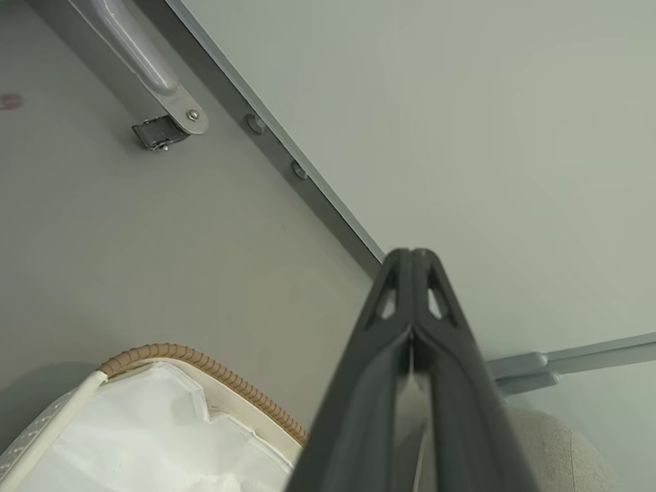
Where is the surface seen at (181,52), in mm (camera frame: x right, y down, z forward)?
(-210, -283, 665)

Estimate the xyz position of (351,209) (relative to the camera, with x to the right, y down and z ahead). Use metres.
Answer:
(0.042, -0.062, 0.727)

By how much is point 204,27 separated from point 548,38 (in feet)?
1.44

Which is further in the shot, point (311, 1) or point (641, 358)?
point (641, 358)

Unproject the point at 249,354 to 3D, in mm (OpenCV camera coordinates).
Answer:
(-101, 144, 604)

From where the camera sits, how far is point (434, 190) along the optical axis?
65.0 centimetres

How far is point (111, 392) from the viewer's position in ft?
1.24

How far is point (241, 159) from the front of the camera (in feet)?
2.29

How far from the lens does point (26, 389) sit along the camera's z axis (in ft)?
1.39

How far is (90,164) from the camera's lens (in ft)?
1.73

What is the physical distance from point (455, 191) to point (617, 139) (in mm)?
228

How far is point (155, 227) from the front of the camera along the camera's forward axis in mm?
563

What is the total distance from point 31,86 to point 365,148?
1.298 feet

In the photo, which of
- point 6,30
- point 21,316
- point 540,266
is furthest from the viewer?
point 540,266

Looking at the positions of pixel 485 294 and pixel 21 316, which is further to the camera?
pixel 485 294

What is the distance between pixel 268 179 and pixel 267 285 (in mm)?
179

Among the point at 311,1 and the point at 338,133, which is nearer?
the point at 311,1

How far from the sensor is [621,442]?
36.59 inches

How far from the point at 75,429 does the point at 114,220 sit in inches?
9.17

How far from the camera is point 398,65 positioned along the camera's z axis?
0.55 metres

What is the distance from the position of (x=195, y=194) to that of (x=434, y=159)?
33.3cm

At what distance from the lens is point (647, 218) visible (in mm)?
561

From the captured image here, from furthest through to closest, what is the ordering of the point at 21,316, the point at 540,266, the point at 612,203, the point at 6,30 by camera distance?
the point at 540,266 → the point at 612,203 → the point at 6,30 → the point at 21,316
